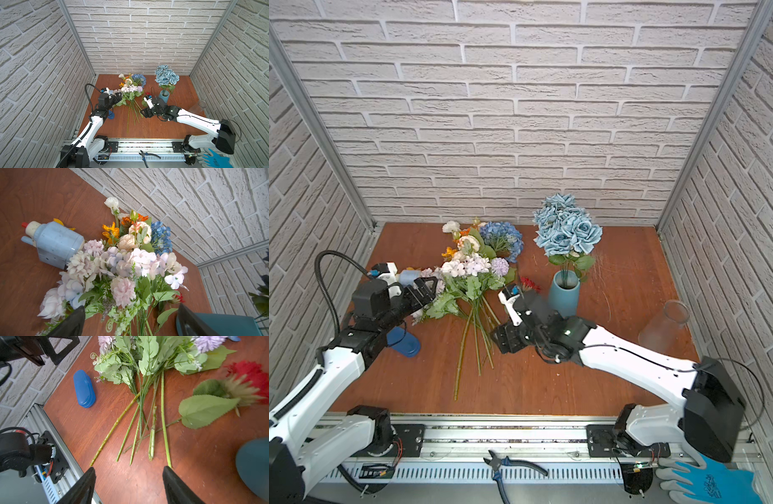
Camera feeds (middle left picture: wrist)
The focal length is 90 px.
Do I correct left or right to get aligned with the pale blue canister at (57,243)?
left

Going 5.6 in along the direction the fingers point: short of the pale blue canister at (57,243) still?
nope

